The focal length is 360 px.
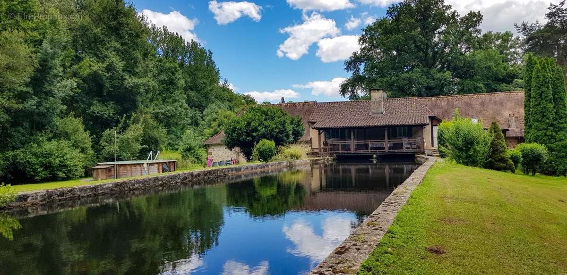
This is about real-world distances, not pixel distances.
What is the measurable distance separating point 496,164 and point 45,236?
18.8 meters

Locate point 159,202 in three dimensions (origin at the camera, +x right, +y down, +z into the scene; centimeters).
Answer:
(-399, 210, 1155)

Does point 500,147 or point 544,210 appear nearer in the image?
point 544,210

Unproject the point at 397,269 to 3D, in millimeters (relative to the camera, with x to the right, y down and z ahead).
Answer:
(1286, 1491, 4047)

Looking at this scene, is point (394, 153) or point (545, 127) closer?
point (545, 127)

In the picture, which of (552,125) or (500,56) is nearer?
(552,125)

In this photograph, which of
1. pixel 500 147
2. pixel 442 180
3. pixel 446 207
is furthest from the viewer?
pixel 500 147

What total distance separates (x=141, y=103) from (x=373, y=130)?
780 inches

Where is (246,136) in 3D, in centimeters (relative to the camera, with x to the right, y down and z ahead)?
(-261, -10, 2548)

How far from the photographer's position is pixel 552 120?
18.5 m

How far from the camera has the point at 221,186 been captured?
50.3ft

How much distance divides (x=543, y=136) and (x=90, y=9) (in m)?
29.8

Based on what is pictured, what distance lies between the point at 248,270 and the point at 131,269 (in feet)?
5.99

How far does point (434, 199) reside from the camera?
8.24 meters

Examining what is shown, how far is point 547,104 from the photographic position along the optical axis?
18625mm

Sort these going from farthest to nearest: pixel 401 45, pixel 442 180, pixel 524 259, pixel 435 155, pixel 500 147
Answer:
pixel 401 45 > pixel 435 155 > pixel 500 147 > pixel 442 180 > pixel 524 259

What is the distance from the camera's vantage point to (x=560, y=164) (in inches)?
701

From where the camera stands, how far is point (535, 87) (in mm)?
19188

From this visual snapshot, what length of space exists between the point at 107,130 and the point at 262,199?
51.3 feet

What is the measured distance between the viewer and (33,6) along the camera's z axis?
1842cm

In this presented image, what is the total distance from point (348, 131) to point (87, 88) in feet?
70.3

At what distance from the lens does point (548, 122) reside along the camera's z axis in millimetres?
18516

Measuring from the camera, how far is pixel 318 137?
34500 millimetres
